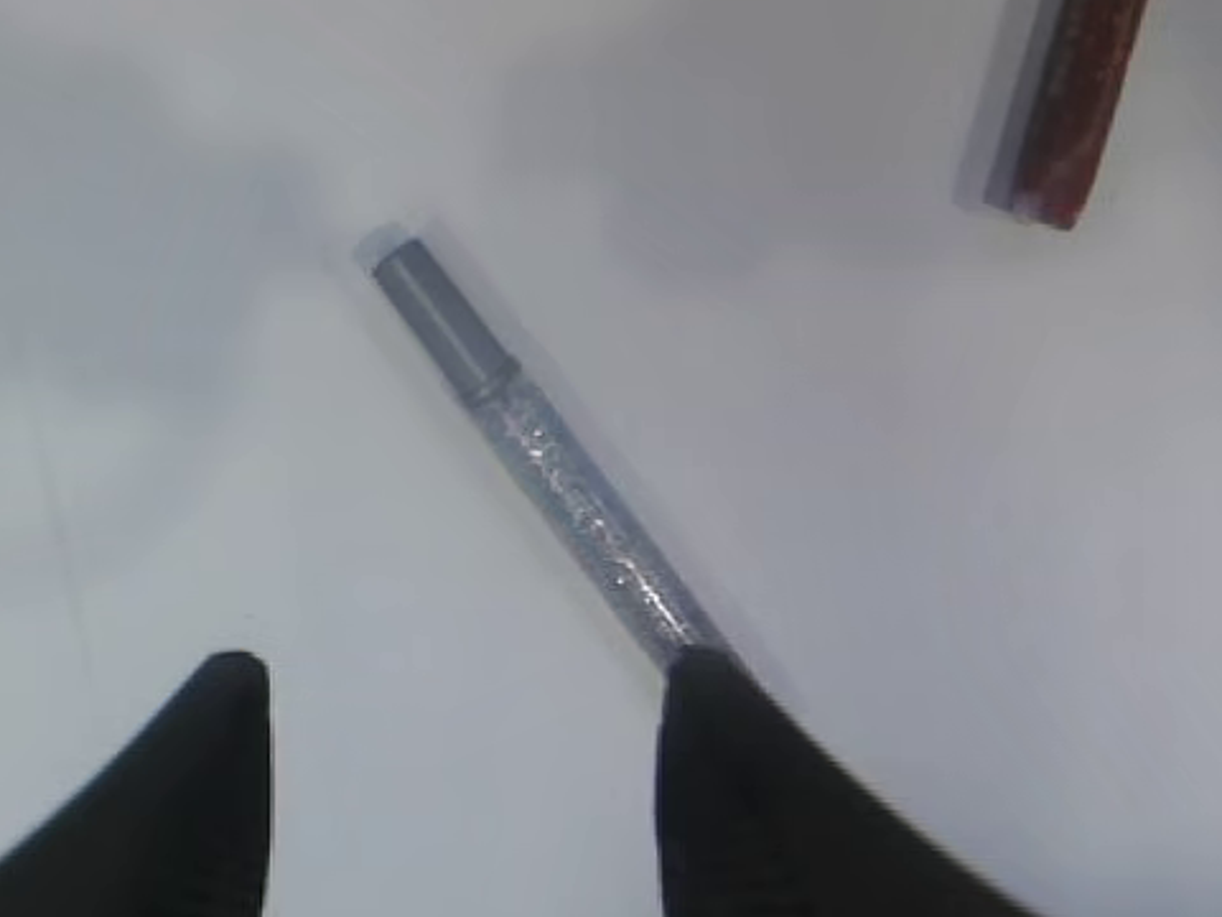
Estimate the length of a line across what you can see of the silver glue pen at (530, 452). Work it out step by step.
Actual size ≈ 1.5 cm
Endpoints: (507, 470), (567, 426)
Apparent size = √((567 - 507)² + (470 - 426)²) = 74 px
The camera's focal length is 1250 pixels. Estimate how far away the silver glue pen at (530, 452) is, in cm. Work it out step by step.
Distance = focal length × actual size / apparent size = 1250 × 1.5 / 74 = 25.3 cm
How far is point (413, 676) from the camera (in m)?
0.254
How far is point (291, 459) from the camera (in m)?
0.245
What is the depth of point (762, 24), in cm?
24.6
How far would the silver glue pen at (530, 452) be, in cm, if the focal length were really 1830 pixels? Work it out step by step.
Distance = focal length × actual size / apparent size = 1830 × 1.5 / 74 = 37.1 cm
